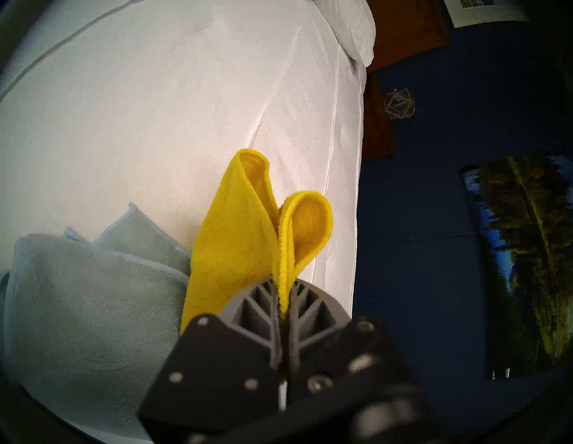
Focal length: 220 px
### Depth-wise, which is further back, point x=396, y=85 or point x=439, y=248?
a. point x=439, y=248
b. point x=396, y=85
b. point x=396, y=85

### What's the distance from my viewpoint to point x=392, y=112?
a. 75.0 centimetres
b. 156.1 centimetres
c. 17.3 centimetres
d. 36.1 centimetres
b. 156.1 centimetres

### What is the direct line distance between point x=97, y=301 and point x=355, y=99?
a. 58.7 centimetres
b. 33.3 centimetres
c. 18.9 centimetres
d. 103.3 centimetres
d. 103.3 centimetres

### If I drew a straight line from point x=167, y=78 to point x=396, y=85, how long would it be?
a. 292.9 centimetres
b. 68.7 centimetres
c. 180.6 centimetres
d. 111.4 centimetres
c. 180.6 centimetres

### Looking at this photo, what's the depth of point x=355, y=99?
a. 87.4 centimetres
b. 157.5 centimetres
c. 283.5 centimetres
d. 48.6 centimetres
a. 87.4 centimetres

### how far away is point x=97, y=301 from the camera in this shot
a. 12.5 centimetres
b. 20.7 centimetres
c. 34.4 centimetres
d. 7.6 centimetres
a. 12.5 centimetres

